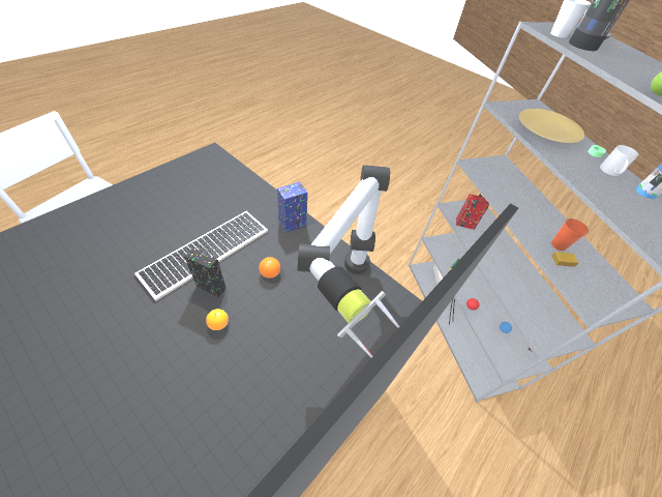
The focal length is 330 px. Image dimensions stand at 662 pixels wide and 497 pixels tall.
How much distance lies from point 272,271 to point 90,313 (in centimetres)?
53.9

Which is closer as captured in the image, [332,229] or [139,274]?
[332,229]

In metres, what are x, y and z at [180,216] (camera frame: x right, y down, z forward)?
(-0.564, -0.118, 1.233)

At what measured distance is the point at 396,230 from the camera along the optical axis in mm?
2475

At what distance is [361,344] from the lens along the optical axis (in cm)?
65.3

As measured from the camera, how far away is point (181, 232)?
3.893ft

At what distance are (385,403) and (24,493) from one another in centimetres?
138.8

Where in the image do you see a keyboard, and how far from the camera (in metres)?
(210,242), 1.147 metres

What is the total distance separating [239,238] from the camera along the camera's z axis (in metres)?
1.174

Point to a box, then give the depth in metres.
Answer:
(292, 206), 1.143 metres

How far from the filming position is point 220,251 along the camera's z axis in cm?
112.9

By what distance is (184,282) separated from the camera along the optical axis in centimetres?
104.9

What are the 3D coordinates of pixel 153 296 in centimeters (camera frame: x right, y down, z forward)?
(-54.0, 14.6, 100.2)

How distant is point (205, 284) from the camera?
100.7cm

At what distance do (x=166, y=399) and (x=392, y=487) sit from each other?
1161mm

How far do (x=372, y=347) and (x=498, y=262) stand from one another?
93.6 centimetres

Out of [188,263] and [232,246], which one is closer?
[188,263]

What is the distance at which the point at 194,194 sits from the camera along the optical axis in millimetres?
1316

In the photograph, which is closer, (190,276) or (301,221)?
(190,276)
